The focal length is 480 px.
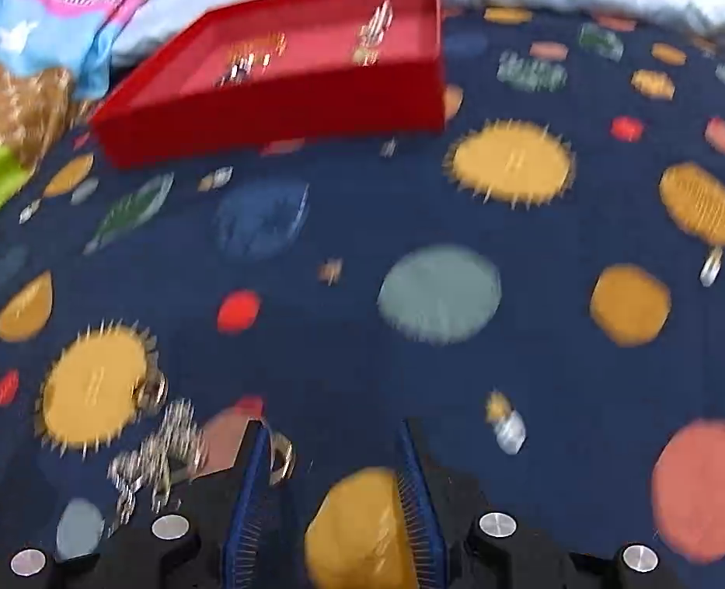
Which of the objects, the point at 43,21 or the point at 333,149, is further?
the point at 43,21

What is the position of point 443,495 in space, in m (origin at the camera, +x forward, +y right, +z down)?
(0.087, 0.016, 0.039)

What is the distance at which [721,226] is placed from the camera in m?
0.193

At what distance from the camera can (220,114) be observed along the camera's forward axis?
0.276 metres

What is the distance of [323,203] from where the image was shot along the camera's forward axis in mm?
245

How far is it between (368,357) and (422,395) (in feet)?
0.087

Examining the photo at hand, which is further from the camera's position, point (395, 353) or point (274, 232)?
point (274, 232)

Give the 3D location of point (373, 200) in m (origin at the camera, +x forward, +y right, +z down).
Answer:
(0.240, 0.006, -0.047)

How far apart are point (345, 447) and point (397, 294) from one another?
0.068m

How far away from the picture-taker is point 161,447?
169mm

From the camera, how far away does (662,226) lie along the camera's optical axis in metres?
0.198

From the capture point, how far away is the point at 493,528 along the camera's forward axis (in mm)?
76

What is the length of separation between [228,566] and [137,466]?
0.118 metres

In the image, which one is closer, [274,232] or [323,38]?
[274,232]

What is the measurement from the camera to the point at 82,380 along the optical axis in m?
0.197

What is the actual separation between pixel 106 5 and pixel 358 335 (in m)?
0.624

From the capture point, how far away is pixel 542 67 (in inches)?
12.34
